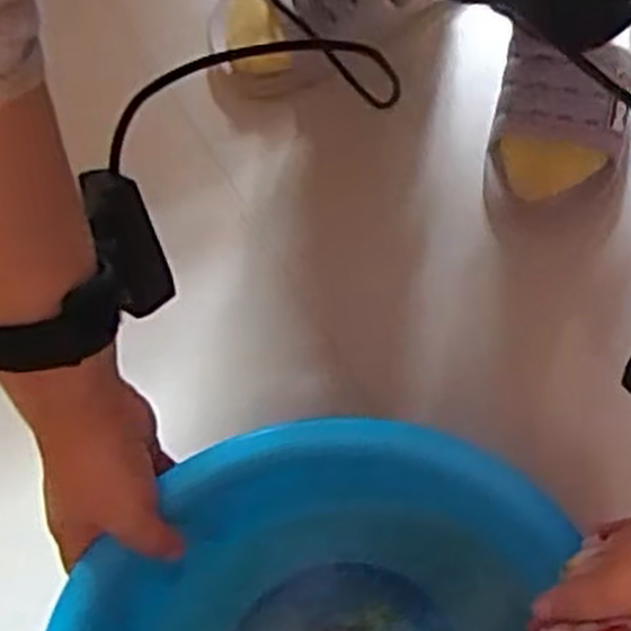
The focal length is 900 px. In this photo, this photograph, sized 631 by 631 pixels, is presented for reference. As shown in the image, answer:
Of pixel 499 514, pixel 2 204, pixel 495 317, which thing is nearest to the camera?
pixel 2 204

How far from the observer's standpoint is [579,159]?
0.668 metres

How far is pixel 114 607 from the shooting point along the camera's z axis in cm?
51.4

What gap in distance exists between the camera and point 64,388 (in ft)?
1.500

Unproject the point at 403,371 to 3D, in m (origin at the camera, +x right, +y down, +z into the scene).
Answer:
(0.068, 0.043, 0.682)

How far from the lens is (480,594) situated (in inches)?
21.77

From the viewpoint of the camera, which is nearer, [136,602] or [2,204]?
[2,204]

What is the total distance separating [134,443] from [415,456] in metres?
0.153

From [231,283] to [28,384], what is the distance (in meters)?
0.298

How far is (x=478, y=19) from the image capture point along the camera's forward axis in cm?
72.5

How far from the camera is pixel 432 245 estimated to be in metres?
0.705

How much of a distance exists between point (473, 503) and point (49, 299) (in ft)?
0.846

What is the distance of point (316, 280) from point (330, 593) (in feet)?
0.827

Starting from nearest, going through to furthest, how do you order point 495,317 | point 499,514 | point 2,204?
point 2,204
point 499,514
point 495,317

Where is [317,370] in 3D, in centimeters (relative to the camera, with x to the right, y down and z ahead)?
(0.3, 4.3, 69.3)

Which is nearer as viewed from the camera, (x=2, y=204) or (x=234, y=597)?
(x=2, y=204)

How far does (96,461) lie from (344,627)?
20.1cm

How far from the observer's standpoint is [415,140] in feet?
2.374

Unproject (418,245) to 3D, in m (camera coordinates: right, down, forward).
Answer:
(0.082, -0.054, 0.707)

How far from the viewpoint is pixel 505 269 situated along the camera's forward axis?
693mm

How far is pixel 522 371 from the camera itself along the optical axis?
2.243ft

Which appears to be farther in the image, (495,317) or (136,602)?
(495,317)

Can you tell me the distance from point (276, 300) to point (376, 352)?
9.2 cm
